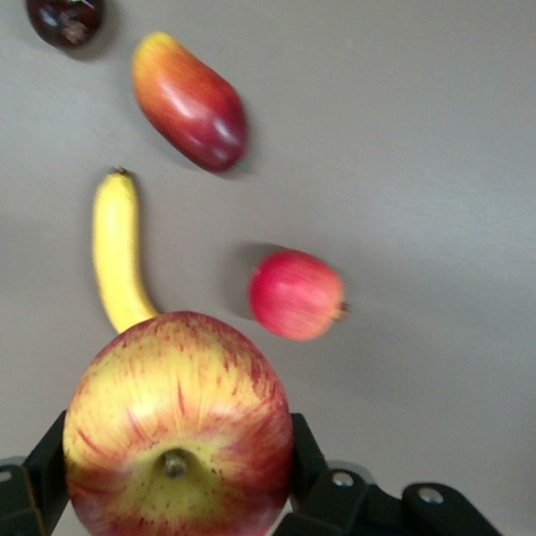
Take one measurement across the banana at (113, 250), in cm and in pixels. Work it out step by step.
Actual size ~ 4.0 cm
Opposite edges: (92, 255), (138, 246)
Size in pixels = sqrt((138 - 92)**2 + (255 - 246)**2) = 47 px
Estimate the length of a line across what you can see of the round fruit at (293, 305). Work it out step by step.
Actual size ~ 7.3 cm
Opposite edges: (279, 335), (317, 258)
Size in pixels = sqrt((317 - 279)**2 + (335 - 258)**2) = 86 px
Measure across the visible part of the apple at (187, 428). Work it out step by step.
Actual size ~ 6.7 cm
Opposite edges: (64, 428), (291, 428)
Size in pixels = 291 - 64 = 227 px
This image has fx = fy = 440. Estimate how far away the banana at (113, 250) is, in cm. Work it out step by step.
Distance = focal length * actual size / size in pixels = 440 * 4.0 / 47 = 37.4 cm
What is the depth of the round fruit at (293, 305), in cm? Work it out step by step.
Distance = focal length * actual size / size in pixels = 440 * 7.3 / 86 = 37.3 cm
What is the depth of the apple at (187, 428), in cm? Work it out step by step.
Distance = focal length * actual size / size in pixels = 440 * 6.7 / 227 = 13.0 cm
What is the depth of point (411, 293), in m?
0.42
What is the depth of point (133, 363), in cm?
12.5
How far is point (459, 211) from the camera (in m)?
0.41
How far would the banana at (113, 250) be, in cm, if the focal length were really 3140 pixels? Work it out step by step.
Distance = focal length * actual size / size in pixels = 3140 * 4.0 / 47 = 267.2 cm
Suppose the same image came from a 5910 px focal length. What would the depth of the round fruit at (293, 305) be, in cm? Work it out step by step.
Distance = focal length * actual size / size in pixels = 5910 * 7.3 / 86 = 501.7 cm
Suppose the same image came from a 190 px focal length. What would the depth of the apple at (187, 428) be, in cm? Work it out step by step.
Distance = focal length * actual size / size in pixels = 190 * 6.7 / 227 = 5.6 cm
